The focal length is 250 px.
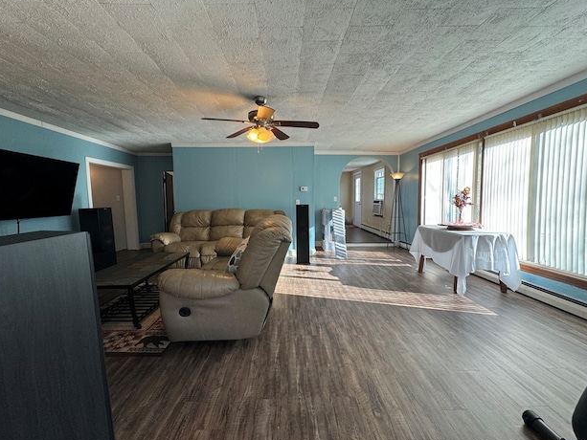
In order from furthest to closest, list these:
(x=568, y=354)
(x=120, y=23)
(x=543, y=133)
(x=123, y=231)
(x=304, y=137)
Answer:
1. (x=123, y=231)
2. (x=304, y=137)
3. (x=543, y=133)
4. (x=568, y=354)
5. (x=120, y=23)

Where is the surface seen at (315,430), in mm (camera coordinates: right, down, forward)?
(116, 1134, 1375)

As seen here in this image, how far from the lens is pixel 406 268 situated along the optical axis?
4.50 m

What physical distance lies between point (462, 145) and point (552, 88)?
4.77 feet

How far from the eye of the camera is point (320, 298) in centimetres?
314

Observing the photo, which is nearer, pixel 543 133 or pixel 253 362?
pixel 253 362

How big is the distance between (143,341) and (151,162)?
531 cm

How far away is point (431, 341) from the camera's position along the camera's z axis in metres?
2.20

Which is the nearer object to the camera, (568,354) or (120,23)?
(120,23)

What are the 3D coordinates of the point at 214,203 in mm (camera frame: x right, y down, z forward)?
(-1719, -366, 5371)

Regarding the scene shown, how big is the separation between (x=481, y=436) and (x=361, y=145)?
535 centimetres

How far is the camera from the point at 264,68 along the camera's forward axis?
225 cm

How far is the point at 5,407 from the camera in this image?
0.50 meters

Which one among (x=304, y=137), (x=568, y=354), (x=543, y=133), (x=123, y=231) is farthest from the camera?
(x=123, y=231)

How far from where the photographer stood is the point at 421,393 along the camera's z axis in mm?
1636

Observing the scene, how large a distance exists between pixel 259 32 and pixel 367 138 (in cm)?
370

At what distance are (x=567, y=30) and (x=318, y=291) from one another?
10.7 feet

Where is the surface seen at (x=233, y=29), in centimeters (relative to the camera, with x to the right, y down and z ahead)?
(-42, -134, 173)

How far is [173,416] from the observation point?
1455 mm

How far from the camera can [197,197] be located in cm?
533

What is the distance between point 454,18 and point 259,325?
2.65 meters

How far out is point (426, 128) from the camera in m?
4.40
